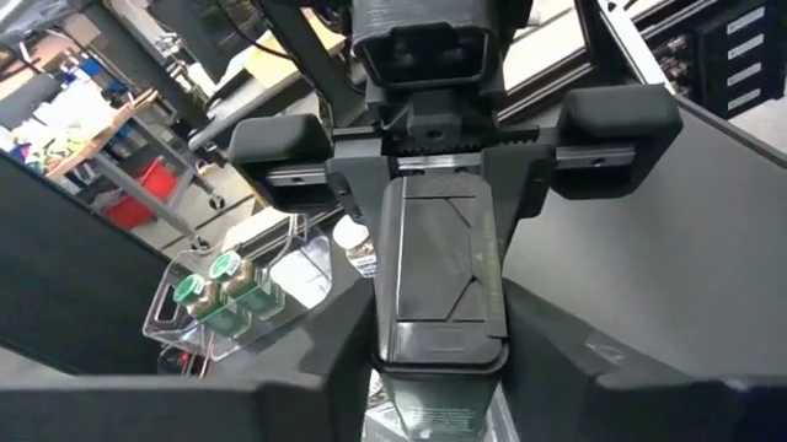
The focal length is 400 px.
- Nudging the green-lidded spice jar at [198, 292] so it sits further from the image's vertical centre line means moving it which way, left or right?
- Left
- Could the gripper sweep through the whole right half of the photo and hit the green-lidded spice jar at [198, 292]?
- No
